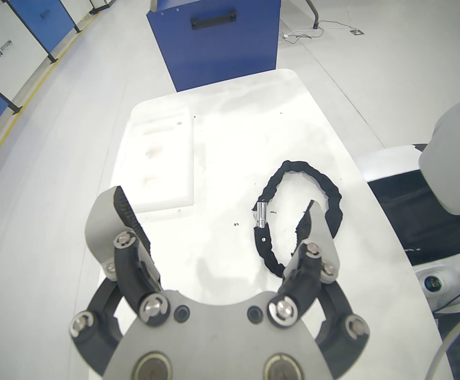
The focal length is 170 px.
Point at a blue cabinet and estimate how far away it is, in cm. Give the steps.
Location: (223, 46)
Opposite edges: (158, 45), (277, 45)
Span in the image = 277 - 158 = 119 px
Actual span ≈ 40.7 cm
Depth = focal length * actual span / span in the image = 170 * 40.7 / 119 = 58.1 cm
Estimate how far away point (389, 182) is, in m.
0.612
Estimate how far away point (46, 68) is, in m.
2.842
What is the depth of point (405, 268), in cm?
27.1
